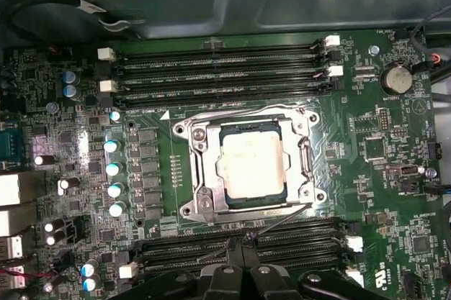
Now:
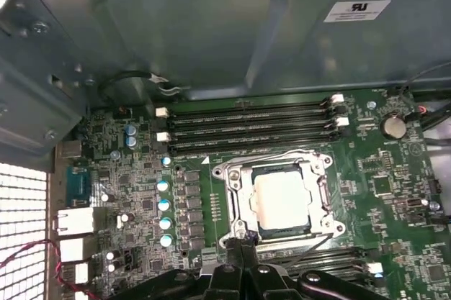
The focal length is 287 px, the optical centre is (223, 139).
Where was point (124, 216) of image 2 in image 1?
[64, 182]
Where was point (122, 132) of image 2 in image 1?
[60, 79]
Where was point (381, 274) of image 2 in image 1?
[361, 248]
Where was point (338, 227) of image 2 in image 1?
[319, 195]
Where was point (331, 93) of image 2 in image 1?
[326, 33]
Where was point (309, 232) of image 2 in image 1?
[284, 201]
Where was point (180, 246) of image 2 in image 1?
[134, 215]
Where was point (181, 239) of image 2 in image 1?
[136, 207]
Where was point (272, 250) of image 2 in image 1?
[242, 219]
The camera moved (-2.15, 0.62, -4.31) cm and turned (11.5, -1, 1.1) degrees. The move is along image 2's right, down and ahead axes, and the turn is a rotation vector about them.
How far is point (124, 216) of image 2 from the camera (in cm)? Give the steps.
Same point in image 1: (64, 182)
Lens distortion: small
Without the rotation = (64, 182) rotated by (-11.5, 1, -1.1) degrees = (64, 246)
Disparity in x = 64 - 124 = -60 px
Pixels from centre = 64 - 223 = -159 px
Depth = (focal length · move right - pixels from centre · move ahead) / disparity = (287 · (-2.15) - (-159) · (-4.31)) / (-60) = (-617.05 - 685.29) / (-60) = -1302.34 / (-60) = 21.7 cm
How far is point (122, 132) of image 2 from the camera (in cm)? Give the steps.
Same point in image 1: (60, 79)
Lens distortion: small
Without the rotation = (60, 79) rotated by (-11.5, 1, -1.1) degrees = (69, 141)
Disparity in x = 69 - 122 = -53 px
Pixels from centre = 69 - 223 = -154 px
Depth = (focal length · move right - pixels from centre · move ahead) / disparity = (287 · (-2.15) - (-154) · (-4.31)) / (-53) = (-617.05 - 663.74) / (-53) = -1280.79 / (-53) = 24.2 cm
